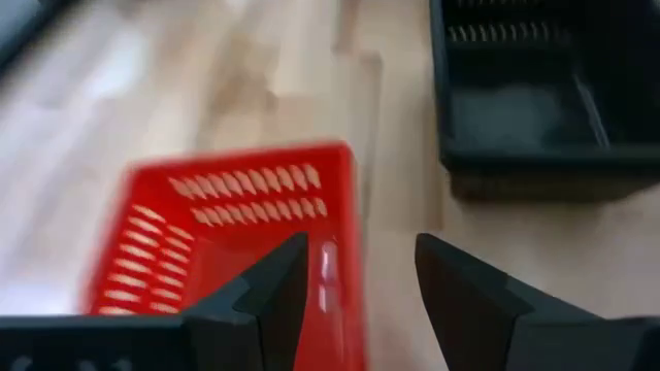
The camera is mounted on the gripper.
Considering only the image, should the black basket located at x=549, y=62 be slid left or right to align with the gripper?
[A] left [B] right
[A]
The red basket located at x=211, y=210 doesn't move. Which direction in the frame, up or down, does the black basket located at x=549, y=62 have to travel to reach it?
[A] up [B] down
[B]
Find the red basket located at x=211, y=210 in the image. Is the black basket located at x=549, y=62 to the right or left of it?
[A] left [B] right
[B]
